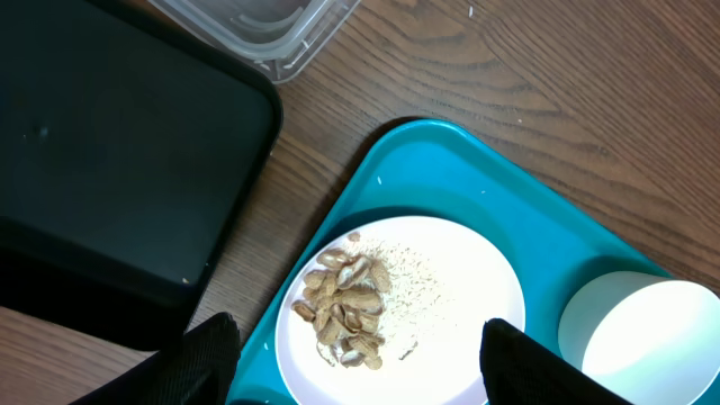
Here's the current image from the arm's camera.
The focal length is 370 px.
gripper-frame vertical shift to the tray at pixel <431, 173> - 2.4 centimetres down
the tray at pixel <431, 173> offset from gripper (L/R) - 5.1 centimetres right
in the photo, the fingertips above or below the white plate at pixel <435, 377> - above
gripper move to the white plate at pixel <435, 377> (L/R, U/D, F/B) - 6.2 centimetres right / 18.7 centimetres down / 13.4 centimetres forward
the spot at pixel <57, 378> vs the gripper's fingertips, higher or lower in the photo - lower
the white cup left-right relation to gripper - right
